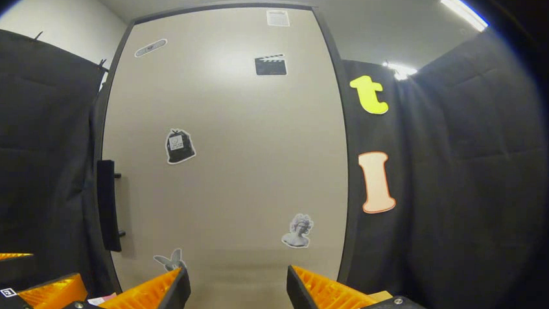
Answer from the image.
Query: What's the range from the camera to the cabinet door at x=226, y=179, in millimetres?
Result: Estimated at 257 mm.
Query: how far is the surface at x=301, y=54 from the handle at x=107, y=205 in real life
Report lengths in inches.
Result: The distance is about 15.2 in.
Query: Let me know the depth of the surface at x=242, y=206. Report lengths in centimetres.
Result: Estimated at 25.3 cm.
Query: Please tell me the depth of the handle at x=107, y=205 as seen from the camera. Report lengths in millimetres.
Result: Somewhere near 207 mm.
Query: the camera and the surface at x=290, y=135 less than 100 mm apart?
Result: No
